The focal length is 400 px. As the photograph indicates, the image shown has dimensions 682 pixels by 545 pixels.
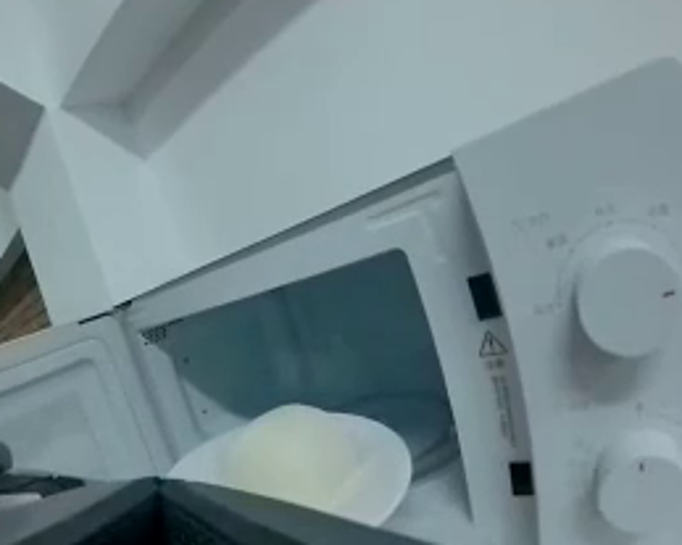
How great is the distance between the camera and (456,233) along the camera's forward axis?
21.0cm

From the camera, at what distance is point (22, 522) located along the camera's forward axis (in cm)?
5.3

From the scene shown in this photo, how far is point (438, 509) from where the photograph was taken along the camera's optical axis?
10.49 inches

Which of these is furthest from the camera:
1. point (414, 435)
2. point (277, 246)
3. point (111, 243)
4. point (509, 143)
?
point (111, 243)

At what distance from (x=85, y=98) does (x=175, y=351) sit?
2.101 ft

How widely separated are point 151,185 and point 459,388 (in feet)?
2.530

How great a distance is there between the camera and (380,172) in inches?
22.60

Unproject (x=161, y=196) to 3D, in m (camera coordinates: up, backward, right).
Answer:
(0.171, -0.791, -0.372)

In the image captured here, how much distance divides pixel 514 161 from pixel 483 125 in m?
0.382

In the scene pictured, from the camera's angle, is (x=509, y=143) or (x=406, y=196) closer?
(x=509, y=143)

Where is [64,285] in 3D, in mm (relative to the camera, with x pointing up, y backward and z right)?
(-27, -755, -616)

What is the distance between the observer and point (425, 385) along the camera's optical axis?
0.493 metres

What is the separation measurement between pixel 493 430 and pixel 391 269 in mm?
307

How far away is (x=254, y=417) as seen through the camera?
491mm

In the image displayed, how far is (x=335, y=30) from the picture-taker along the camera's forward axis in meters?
0.545

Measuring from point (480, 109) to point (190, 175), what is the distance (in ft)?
1.709

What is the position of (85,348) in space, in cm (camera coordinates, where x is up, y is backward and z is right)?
(-7.4, -31.7, -23.4)

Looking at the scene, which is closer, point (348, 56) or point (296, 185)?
point (348, 56)

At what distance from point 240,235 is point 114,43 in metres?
0.428

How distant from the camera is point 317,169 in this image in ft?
2.030

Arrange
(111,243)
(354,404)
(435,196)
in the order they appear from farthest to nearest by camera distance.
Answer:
(111,243) > (354,404) > (435,196)

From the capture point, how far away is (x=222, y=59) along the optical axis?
25.22 inches
